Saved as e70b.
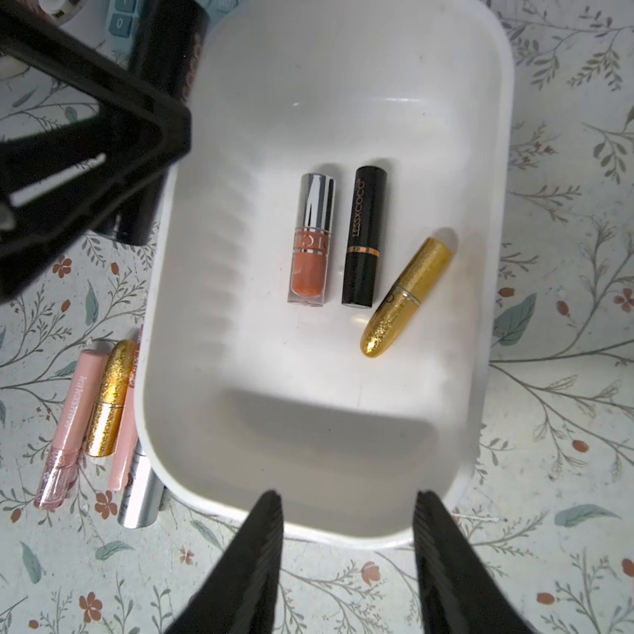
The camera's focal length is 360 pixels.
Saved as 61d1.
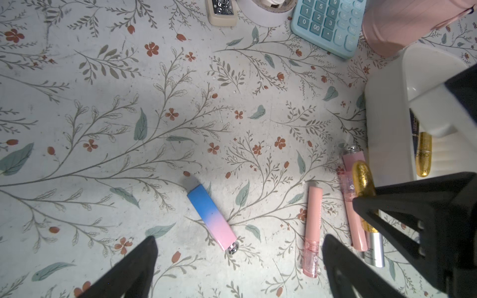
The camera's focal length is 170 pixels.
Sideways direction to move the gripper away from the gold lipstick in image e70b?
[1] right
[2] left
[1] right
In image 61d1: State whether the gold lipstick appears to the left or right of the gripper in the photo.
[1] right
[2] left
[1] right
